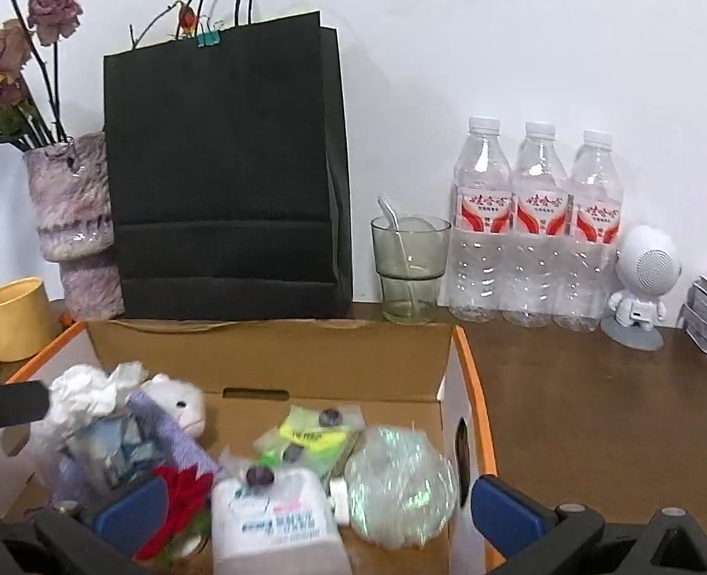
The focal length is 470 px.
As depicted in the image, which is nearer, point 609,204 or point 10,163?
point 609,204

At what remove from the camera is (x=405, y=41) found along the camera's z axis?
47.2cm

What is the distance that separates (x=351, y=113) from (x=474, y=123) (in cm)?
14.0

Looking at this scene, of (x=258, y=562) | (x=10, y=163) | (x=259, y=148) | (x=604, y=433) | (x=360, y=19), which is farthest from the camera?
(x=10, y=163)

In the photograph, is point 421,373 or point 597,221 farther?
point 597,221

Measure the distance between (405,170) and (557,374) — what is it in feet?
0.910

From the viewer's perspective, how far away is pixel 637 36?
41.2 cm

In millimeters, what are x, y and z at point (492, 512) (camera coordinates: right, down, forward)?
(39, 59, 113)

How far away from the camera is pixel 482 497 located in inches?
4.76

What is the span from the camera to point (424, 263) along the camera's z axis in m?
0.490

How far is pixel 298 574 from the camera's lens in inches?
6.91

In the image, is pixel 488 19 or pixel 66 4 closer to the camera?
pixel 66 4

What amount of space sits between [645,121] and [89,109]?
2.321 ft

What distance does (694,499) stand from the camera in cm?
25.1

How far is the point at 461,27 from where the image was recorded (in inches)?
17.89

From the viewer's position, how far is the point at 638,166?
0.469m

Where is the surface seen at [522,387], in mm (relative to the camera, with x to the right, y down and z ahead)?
(154, 85, 398)

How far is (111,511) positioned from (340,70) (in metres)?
0.491

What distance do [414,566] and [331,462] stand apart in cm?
8.5

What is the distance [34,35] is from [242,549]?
52.0 cm

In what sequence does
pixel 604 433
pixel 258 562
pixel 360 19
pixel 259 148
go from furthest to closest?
pixel 360 19 → pixel 259 148 → pixel 604 433 → pixel 258 562

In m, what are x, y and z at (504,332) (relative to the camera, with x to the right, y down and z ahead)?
(0.167, 0.046, 0.499)

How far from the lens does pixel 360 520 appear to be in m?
0.216
